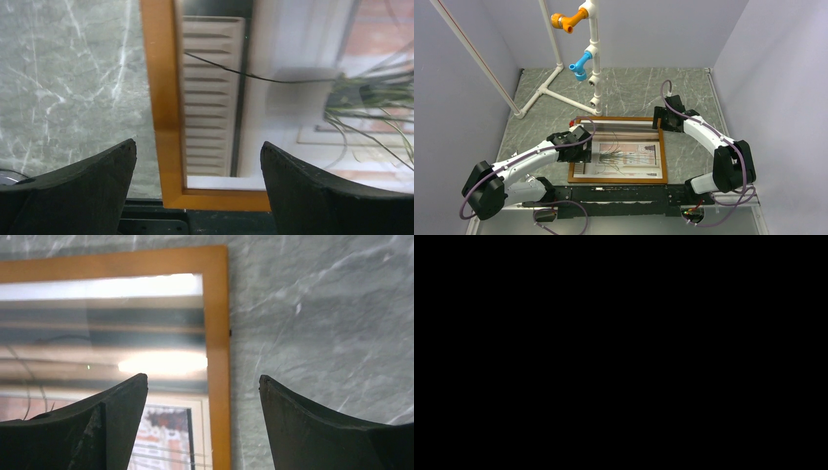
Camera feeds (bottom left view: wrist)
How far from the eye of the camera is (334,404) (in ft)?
0.676

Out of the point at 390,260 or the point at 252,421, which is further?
the point at 252,421

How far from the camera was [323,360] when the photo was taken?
0.634 ft

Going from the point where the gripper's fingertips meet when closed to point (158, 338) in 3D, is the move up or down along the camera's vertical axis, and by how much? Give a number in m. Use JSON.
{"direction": "up", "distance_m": 0.032}

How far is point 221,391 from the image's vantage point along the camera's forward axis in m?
0.207

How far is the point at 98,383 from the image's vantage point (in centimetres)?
23.2

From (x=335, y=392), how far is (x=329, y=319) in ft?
0.239

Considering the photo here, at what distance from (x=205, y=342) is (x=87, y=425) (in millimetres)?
130

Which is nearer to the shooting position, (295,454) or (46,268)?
(295,454)

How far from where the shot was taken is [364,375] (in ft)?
0.629

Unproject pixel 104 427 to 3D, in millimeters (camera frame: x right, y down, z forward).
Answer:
(-45, 32, 89)

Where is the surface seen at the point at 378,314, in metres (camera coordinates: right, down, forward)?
(0.139, -0.030, 0.174)

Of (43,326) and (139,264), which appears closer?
(139,264)

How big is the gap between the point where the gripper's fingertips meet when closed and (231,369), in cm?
6.7

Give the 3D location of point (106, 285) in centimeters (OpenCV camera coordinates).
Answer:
(-9.6, -6.1, 19.3)

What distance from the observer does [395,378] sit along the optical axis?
18.9cm

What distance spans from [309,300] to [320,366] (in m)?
0.063

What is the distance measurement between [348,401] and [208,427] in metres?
0.143

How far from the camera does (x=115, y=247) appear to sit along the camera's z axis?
0.190 metres

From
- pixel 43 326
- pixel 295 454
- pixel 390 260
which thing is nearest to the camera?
pixel 295 454

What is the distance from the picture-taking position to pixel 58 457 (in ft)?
0.208

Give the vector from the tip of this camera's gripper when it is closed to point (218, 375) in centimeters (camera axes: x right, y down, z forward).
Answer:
(1.3, 0.4, 5.4)

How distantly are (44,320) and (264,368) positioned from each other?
0.235m

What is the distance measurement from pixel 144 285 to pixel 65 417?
143 mm

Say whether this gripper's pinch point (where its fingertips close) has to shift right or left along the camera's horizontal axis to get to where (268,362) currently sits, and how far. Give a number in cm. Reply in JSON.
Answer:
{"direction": "right", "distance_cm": 6.1}

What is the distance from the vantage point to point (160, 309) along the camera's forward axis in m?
0.193

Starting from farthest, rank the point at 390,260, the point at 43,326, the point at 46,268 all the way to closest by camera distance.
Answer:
the point at 43,326
the point at 46,268
the point at 390,260
